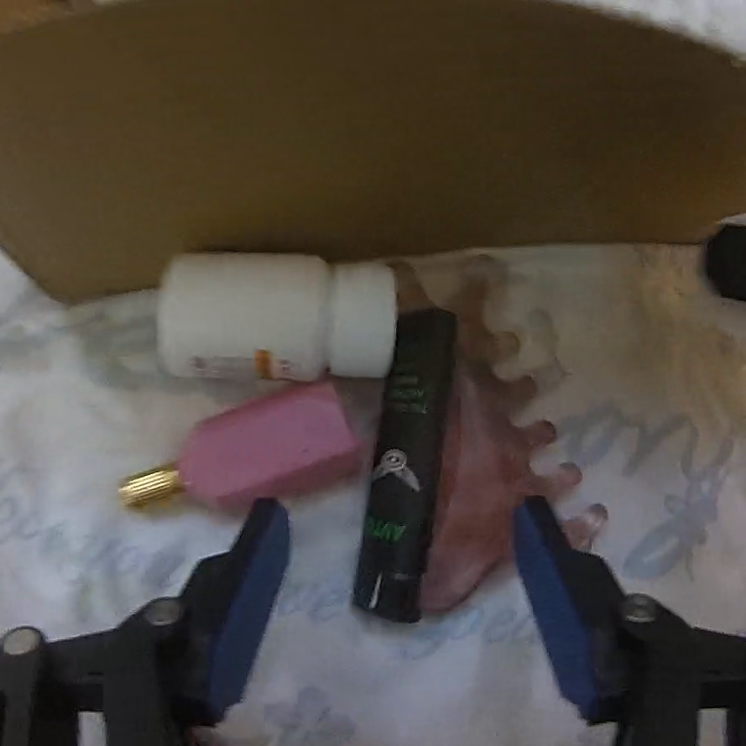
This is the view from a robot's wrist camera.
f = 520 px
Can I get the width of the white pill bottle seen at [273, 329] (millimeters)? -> 31mm.
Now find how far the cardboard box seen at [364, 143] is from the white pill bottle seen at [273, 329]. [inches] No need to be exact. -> 2in.
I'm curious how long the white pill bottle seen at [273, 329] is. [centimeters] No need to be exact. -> 6cm.
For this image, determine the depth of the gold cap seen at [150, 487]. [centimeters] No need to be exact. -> 12cm.
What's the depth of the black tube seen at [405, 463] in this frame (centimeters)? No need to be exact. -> 12cm.
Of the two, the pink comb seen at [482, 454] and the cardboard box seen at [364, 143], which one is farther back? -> The pink comb.
